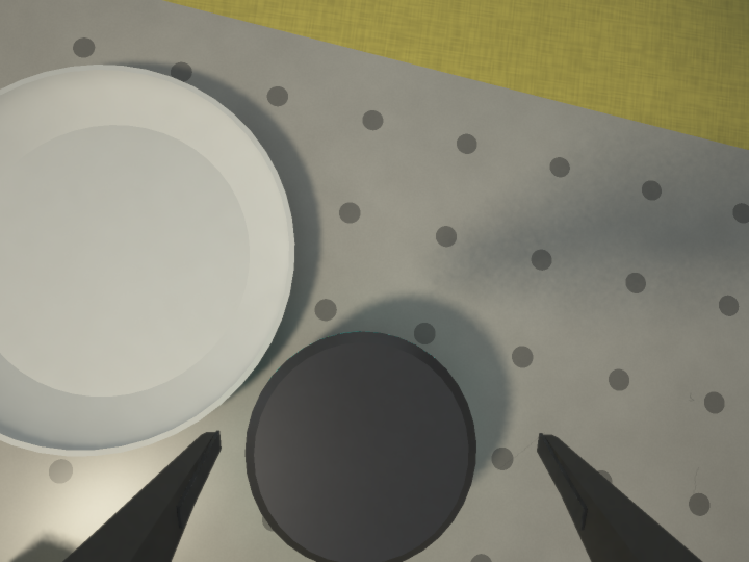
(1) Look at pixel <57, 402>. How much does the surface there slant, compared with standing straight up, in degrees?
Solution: 67°
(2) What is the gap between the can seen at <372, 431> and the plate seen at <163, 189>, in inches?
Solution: 0.3 inches
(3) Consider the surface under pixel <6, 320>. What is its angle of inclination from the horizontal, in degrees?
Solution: 0°
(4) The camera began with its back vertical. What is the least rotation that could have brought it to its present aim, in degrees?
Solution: 83°
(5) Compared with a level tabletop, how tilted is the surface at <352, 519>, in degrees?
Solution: 0°
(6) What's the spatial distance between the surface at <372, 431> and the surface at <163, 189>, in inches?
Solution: 5.4 inches
